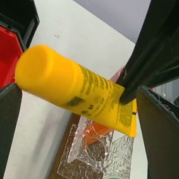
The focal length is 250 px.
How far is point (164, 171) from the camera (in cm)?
9.6
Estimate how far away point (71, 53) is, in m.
0.633
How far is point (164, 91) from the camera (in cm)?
77.5
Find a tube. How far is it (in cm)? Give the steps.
Position in the image: (75, 87)
Edges: (70, 110), (90, 70)
Span in the image = sqrt((90 - 70)^2 + (110 - 70)^2) = 45 px
Actual span ≈ 2.9 cm
Distance from the camera = focal length * actual span / span in the image = 250 * 2.9 / 45 = 16.1 cm
